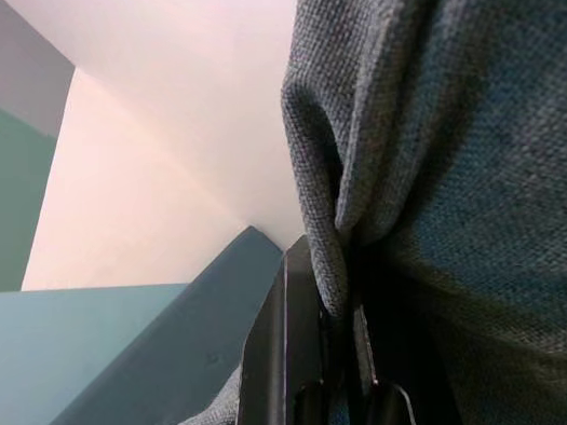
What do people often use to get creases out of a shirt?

An iron

Say the depth of the surface at 514,286. Answer in inches.

About 2.7 inches

How far apart, point to point, are the surface at 538,416 and the grey fabric at 461,155 in inches?

About 2.2 inches

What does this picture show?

It shows a close-up of a folded grey-blue fabric hanging by the dark gripper, with plain pale and teal surfaces behind it.

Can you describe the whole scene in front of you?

A bunched grey-blue cloth fills much of the right side, very close to the camera, and meets the dark gripper at the bottom. Behind it are smooth, plain surfaces in pale pinkish white, teal and dark blue-grey.

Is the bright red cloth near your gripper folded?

The cloth is folded, but it's grey-blue rather than bright red.

Say the depth of the grey fabric at 461,155. Answer in inches.

About 2.4 inches

